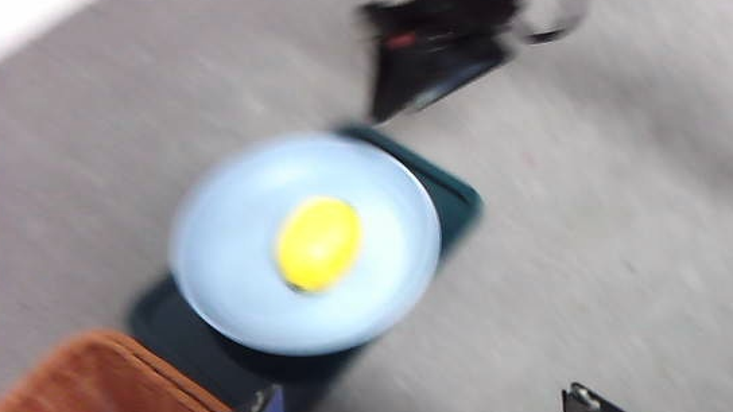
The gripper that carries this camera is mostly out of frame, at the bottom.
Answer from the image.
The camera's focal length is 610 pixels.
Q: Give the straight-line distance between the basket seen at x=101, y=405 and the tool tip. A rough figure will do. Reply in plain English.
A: The Euclidean distance from the gripper fingertips to the basket is 15 inches.
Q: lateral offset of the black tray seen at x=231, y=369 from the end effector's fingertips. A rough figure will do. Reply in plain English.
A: The left-right offset of the black tray with respect to the end effector is 6 inches to the left.
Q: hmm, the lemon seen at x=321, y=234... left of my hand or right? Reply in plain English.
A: To bring the tool in line with the lemon seen at x=321, y=234, nudge it left.
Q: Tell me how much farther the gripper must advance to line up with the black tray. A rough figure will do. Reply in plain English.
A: The forward offset of the black tray from the gripper's fingertips along the approach axis is 11 inches.
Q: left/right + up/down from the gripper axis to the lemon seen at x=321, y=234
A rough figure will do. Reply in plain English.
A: Aligning the claw with the lemon seen at x=321, y=234 in gripper coordinates takes 3 inches to the left and 2 inches down.
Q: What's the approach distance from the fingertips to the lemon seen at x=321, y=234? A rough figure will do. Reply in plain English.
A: The forward distance from the fingertips along the approach axis to the lemon seen at x=321, y=234 is 12 inches.
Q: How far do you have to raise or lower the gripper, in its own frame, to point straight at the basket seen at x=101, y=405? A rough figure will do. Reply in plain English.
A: The gripper's vertical error to the basket seen at x=101, y=405, expressed in its own frame, is 6 inches down.
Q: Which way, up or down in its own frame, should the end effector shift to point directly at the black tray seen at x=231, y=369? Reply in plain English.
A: To aim directly at the black tray seen at x=231, y=369, the end effector must shift, in its own frame, down.
